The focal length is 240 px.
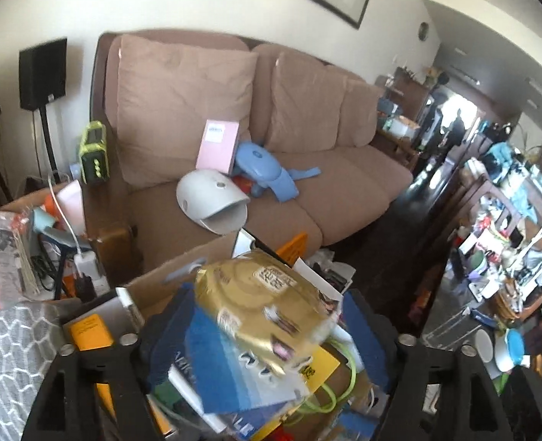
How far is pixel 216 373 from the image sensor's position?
172mm

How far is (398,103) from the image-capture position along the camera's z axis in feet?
7.146

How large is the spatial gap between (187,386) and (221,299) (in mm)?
90

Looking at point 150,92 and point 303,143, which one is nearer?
point 150,92

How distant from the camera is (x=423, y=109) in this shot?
2.209 m

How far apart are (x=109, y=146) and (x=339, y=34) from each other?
1.643 metres

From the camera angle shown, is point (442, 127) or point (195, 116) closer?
point (195, 116)

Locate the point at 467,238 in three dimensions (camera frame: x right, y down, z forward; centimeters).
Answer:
(107.3, 8.3, 96.1)

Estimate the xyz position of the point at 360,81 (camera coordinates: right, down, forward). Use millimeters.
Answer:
(608, -947, 1329)

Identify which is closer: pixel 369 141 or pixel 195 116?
pixel 195 116

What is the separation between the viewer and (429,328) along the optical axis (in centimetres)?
59.6

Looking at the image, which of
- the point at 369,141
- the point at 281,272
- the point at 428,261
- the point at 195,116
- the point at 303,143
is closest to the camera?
the point at 281,272

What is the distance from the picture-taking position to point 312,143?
1.214 meters

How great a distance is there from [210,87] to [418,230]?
201.3 cm

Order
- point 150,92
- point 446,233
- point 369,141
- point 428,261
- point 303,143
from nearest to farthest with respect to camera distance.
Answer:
point 150,92 < point 303,143 < point 446,233 < point 428,261 < point 369,141

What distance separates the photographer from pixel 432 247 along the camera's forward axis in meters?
1.388

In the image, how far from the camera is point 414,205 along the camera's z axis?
223.2 cm

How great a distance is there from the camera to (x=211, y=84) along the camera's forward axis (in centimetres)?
71.9

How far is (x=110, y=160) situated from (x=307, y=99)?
3.181 ft

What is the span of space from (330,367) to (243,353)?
94mm

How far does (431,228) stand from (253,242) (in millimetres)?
1928

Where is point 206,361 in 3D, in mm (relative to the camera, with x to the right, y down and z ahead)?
(-58, 127, 181)

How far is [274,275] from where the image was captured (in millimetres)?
231
